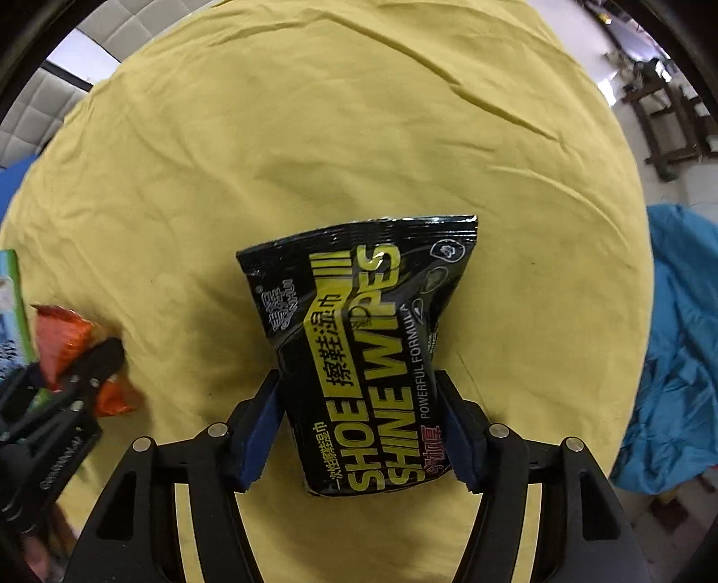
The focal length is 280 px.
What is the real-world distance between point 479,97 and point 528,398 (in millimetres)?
131

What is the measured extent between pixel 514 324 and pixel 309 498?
0.442ft

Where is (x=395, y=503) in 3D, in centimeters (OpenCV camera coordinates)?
(2.0, 10.5, 11.7)

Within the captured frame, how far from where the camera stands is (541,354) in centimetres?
9.7

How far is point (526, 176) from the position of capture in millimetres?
86

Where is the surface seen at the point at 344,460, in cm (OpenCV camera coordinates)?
(-0.5, 5.8, 9.2)

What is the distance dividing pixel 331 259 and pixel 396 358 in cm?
3.6

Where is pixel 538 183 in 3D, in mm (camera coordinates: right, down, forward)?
(73, -49, 86)

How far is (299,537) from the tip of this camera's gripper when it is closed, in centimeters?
12.3

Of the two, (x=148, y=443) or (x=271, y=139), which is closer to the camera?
(x=148, y=443)

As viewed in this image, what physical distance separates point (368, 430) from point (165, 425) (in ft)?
0.419

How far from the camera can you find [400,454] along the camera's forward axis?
0.090m

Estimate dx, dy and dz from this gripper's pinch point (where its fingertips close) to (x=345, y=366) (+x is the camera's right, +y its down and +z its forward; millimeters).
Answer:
(-5, -18, -46)

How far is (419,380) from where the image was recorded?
0.276 feet

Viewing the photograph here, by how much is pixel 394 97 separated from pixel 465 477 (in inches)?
5.39

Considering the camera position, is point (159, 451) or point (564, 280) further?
point (564, 280)

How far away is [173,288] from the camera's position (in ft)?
0.353

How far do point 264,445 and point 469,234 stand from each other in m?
0.094

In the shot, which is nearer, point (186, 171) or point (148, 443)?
point (148, 443)

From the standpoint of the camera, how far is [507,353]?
99 mm

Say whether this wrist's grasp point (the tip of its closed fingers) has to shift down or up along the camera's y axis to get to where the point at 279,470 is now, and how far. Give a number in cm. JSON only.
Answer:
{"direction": "down", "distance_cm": 5.0}

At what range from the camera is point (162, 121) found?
91 millimetres

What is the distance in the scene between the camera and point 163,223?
4.02 inches

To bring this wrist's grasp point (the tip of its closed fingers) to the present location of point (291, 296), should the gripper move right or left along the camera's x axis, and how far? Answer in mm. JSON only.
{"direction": "left", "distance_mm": 22}

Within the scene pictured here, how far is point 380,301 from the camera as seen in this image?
79 mm
